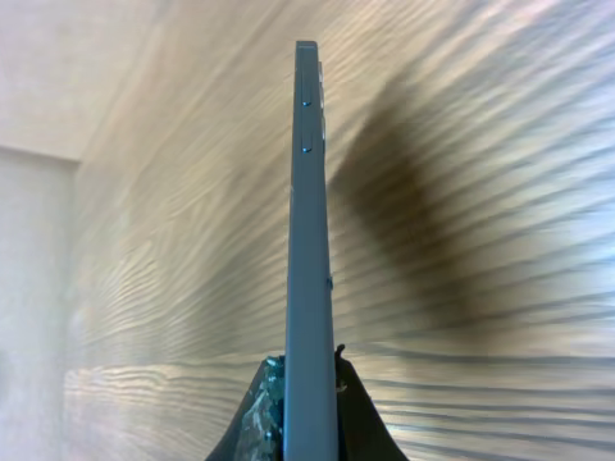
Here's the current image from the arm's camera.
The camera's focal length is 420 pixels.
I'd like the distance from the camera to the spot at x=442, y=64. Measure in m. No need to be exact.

Somewhere near 0.16 m.

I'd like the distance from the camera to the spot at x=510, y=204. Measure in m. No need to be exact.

Somewhere near 0.13 m.

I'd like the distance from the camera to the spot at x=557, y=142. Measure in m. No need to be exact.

Somewhere near 0.12 m.

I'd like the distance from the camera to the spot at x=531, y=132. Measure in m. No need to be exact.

Somewhere near 0.13 m.

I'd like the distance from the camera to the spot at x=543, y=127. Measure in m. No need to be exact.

Somewhere near 0.13 m.

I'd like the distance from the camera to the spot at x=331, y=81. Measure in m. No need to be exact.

Somewhere near 0.22 m.

